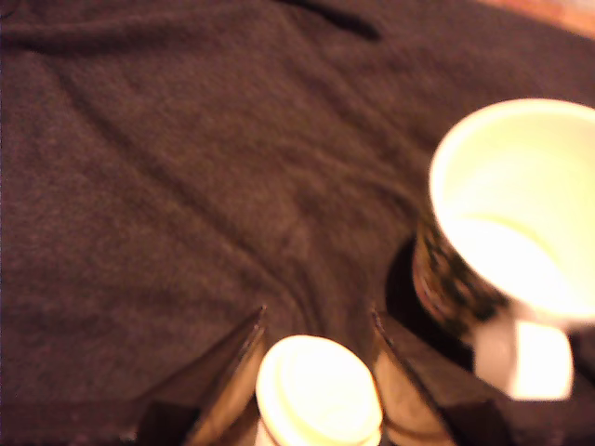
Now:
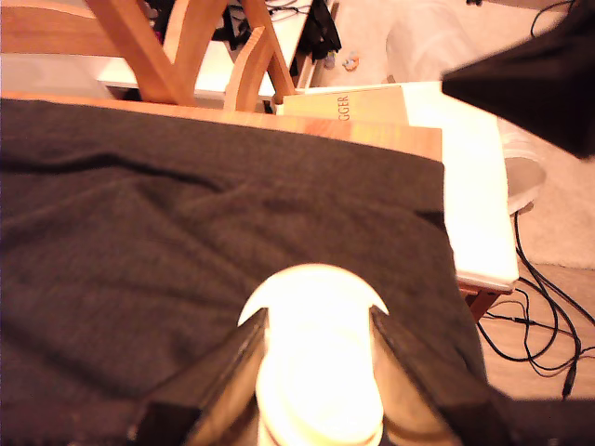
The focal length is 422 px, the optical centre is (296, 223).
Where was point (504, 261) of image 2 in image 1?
out of view
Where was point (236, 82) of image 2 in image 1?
out of view
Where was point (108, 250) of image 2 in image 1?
[236, 75]
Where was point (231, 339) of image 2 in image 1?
on the gripper
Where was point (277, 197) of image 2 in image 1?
[456, 62]
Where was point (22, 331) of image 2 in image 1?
[123, 134]
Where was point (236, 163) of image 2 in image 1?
[407, 15]
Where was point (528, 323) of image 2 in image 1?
out of view
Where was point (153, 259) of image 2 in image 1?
[287, 97]
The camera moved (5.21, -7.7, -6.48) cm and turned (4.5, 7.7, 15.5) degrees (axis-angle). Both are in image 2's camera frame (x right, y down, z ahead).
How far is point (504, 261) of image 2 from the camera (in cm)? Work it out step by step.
Same point in image 1: out of view, so can't triangulate
Depth by eye: about 59.0 cm
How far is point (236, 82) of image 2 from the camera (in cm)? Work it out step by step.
Same point in image 1: out of view, so can't triangulate
Depth by eye: about 52.9 cm
